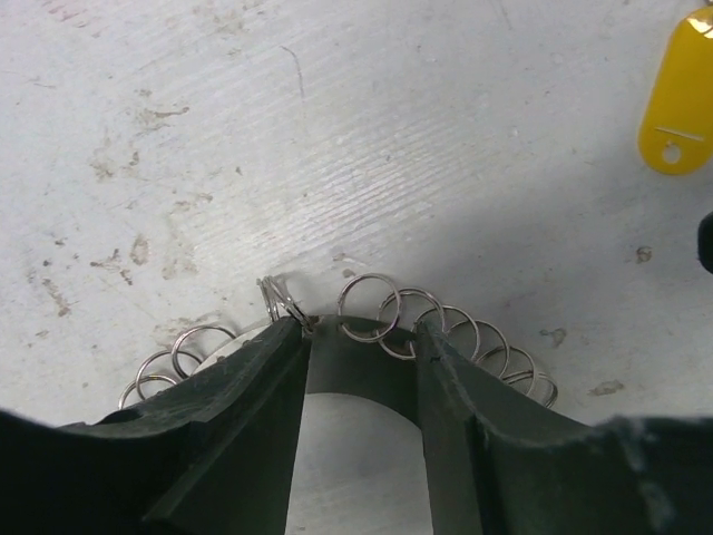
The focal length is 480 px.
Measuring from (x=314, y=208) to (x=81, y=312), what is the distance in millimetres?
97

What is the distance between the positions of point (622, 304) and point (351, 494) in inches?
4.43

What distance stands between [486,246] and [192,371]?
113mm

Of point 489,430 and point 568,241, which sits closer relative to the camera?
point 489,430

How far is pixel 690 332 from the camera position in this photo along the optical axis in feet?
0.483

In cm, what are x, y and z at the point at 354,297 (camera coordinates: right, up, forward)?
(0.0, -1.0, 16.4)

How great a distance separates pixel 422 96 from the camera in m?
0.154

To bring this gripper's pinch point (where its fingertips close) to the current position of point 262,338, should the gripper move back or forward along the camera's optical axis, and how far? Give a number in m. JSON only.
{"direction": "back", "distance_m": 0.025}

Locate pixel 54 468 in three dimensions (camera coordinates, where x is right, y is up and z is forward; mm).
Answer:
(-25, -17, 41)

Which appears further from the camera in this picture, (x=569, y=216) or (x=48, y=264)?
(x=48, y=264)

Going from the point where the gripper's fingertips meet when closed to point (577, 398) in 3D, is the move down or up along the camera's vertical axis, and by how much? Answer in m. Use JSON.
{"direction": "down", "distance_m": 0.024}

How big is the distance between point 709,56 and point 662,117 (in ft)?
0.069

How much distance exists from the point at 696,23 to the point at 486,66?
0.202 feet

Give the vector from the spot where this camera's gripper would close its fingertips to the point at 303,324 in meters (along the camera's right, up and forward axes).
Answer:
(-0.018, -0.001, 0.017)

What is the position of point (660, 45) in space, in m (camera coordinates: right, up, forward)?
(0.092, 0.067, 0.141)

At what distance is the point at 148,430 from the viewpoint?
0.206ft

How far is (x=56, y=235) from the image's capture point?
18.0cm

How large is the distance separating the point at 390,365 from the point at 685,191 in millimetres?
108

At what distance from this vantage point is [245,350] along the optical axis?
0.114 m

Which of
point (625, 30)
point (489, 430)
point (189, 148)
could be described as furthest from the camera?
point (189, 148)

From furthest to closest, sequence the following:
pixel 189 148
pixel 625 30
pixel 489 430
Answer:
pixel 189 148
pixel 625 30
pixel 489 430

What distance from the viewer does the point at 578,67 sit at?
14.6cm

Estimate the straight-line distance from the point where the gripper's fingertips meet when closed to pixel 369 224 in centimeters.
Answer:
3.5

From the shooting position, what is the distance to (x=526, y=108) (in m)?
0.149

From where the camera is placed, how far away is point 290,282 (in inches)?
6.57

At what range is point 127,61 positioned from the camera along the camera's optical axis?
17.0cm

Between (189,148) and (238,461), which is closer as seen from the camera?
(238,461)
